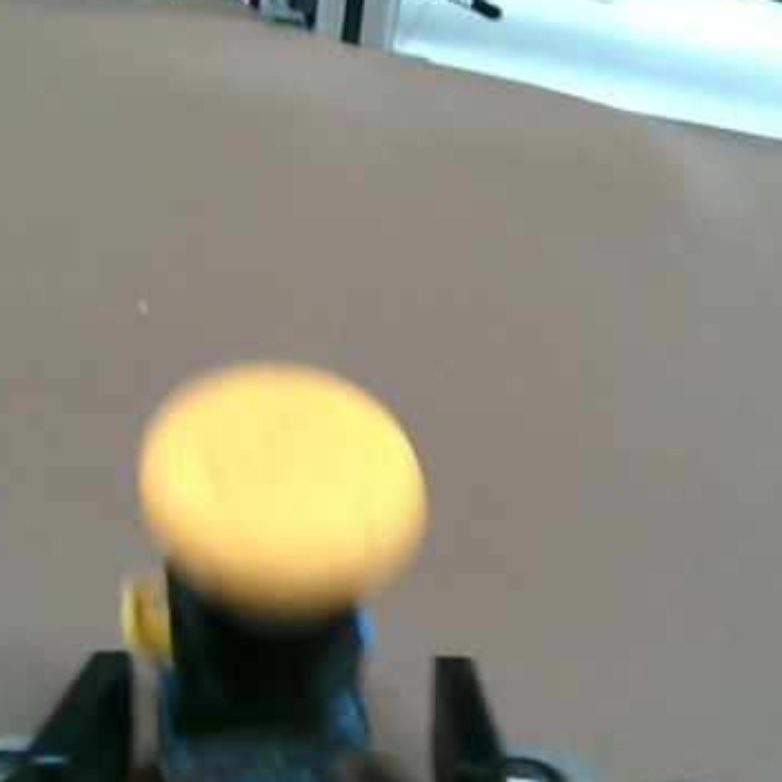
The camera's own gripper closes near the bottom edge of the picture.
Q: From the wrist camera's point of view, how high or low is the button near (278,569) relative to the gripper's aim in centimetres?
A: 4.7 cm up in the wrist view.
